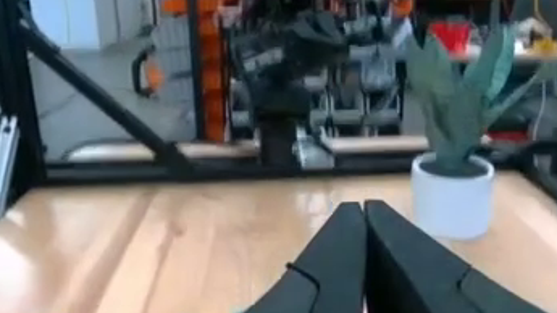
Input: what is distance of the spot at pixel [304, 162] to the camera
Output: roughly 76.4 centimetres
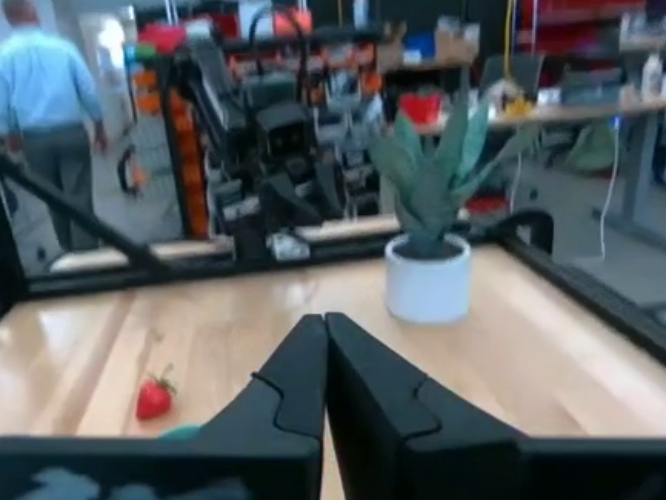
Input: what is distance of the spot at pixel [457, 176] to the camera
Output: roughly 54.5 centimetres
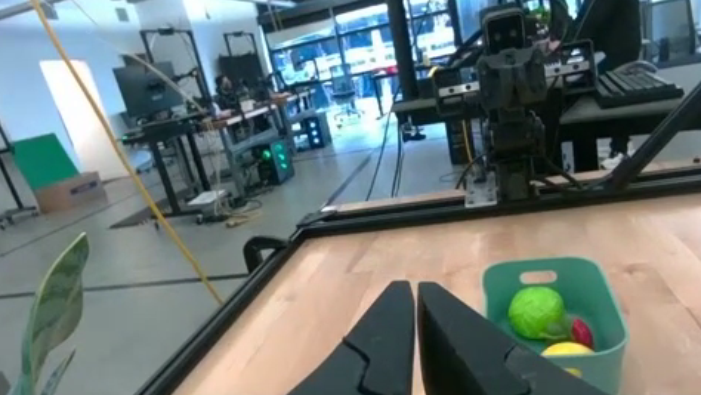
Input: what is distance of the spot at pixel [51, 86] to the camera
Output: roughly 539.9 centimetres
